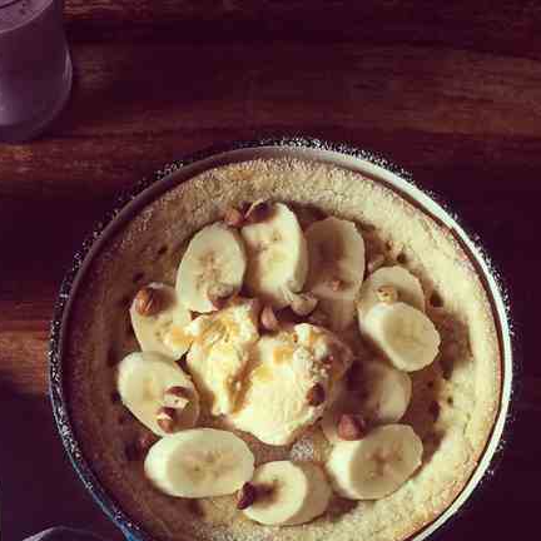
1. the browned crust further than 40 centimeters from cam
yes
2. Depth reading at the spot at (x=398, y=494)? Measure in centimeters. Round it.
76 centimeters
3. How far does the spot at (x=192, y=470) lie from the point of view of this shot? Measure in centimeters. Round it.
75 centimeters
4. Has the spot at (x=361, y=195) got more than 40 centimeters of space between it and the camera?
yes
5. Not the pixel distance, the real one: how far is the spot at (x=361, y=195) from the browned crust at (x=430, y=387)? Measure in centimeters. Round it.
9 centimeters
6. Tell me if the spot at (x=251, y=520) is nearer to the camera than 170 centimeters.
yes
